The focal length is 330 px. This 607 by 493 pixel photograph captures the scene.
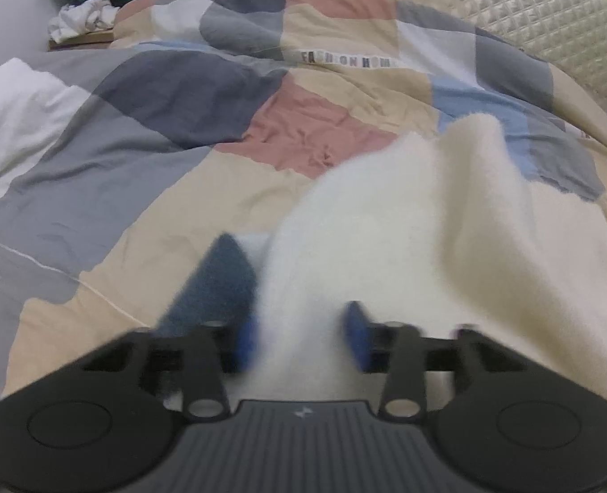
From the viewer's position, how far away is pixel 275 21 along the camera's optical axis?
54.6 centimetres

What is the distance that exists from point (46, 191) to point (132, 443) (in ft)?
1.00

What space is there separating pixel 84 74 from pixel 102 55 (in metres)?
0.04

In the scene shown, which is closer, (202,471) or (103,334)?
(202,471)

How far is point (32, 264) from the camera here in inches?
7.34

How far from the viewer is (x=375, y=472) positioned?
0.147 ft

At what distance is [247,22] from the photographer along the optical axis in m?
0.52

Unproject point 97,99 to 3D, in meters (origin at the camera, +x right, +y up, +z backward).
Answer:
(-0.214, 0.149, -0.275)

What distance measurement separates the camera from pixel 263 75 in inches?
14.86

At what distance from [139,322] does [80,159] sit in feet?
0.66

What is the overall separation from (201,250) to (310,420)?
0.19m

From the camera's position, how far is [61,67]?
263 millimetres

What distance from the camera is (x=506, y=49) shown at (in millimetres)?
479

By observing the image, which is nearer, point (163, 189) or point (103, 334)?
point (103, 334)

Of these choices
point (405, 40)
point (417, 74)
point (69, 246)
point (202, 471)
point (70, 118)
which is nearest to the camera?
point (202, 471)

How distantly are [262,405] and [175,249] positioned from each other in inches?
7.50

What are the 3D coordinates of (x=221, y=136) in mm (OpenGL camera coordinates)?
(-87, 116, -335)

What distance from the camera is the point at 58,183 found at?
0.839ft

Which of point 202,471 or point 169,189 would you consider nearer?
point 202,471

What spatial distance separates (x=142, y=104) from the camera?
301 mm

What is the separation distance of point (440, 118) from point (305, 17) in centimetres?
33.9

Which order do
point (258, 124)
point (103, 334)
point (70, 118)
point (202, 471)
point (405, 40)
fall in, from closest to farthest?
point (202, 471), point (103, 334), point (70, 118), point (258, 124), point (405, 40)

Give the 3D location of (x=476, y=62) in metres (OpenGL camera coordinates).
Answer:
(0.337, 0.356, -0.521)
